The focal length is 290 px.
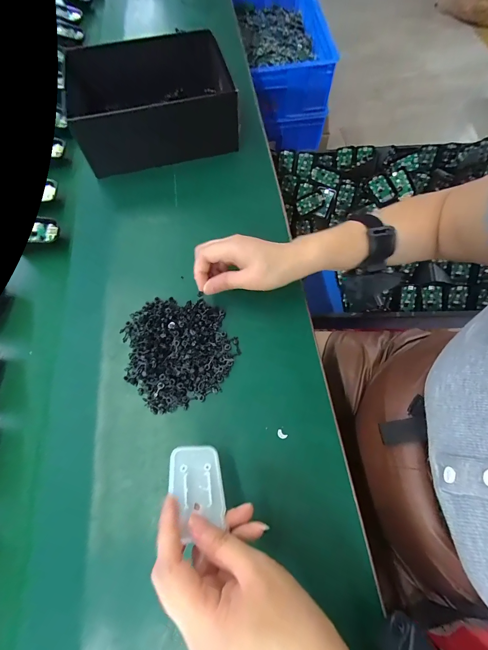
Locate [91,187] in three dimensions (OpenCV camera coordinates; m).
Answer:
(-0.232, -0.208, 0.442)

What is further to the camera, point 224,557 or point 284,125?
point 284,125

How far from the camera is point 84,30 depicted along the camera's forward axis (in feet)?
1.908

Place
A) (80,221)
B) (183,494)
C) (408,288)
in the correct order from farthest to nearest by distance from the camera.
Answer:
(408,288), (80,221), (183,494)

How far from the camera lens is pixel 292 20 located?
0.925 metres

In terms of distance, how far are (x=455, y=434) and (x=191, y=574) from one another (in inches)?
8.16

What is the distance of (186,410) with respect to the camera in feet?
1.016

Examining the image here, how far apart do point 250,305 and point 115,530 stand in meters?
0.265

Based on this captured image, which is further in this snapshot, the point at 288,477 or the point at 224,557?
the point at 288,477

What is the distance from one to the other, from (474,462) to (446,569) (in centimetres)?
16.5

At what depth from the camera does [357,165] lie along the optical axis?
649 mm

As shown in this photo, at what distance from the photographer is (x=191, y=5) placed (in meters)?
0.612

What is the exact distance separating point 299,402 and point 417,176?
23.01 inches

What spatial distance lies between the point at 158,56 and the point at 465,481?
2.155 ft

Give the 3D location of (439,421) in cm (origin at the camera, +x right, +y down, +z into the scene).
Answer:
(15.7, 7.7, 23.4)

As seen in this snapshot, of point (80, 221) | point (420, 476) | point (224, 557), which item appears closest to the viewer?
point (224, 557)

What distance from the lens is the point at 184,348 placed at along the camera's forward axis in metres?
0.325

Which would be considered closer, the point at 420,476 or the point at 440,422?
the point at 440,422

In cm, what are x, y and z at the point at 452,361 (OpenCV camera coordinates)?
(16.8, 2.9, 23.5)

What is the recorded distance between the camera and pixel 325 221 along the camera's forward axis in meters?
0.679

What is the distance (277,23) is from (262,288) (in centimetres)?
111.4

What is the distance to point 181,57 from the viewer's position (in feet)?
1.523

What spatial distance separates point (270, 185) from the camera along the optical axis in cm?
44.0
